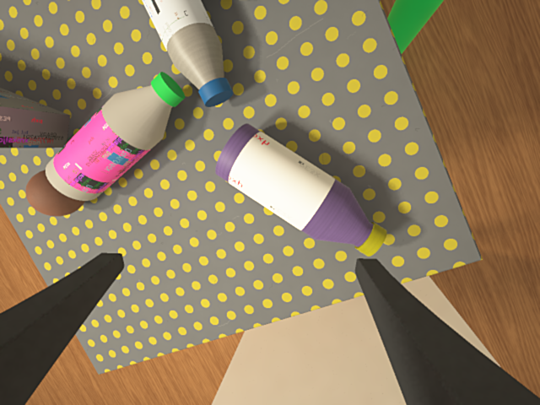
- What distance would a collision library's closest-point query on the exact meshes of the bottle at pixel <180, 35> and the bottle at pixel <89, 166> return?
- 0.5 in
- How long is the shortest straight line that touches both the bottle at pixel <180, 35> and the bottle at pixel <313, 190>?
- 1.4 in
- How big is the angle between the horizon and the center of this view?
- 73 degrees
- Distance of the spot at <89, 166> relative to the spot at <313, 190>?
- 8.8 in
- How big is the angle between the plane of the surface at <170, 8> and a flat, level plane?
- 6 degrees
